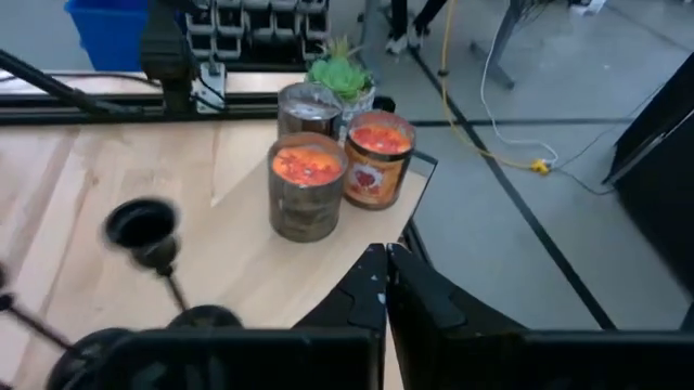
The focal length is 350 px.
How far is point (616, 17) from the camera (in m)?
4.50
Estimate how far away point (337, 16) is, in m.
3.11
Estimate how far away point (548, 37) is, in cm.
373.6
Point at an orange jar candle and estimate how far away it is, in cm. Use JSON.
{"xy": [380, 146], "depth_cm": 38.7}
